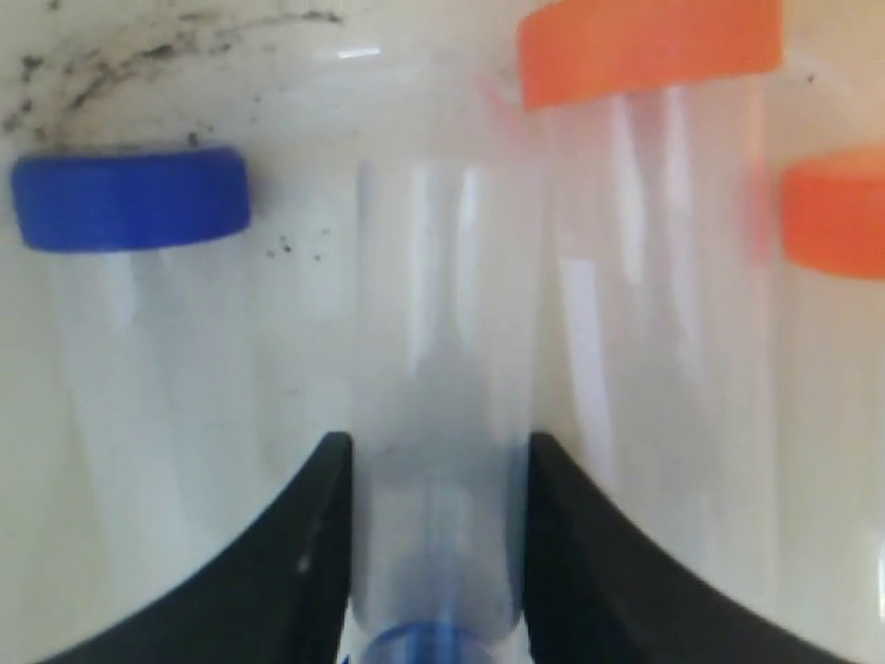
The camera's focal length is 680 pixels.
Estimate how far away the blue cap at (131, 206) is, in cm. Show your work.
True size ≈ 1.4 cm
Edges: (129, 154), (133, 250)
Apparent size = √((133 − 129)² + (250 − 154)²) = 96 px
Distance = focal length × true size ÷ apparent size = 680 × 1.4 ÷ 96 = 9.9 cm
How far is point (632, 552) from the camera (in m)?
0.083
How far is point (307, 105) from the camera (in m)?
0.122
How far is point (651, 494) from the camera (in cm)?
13.4
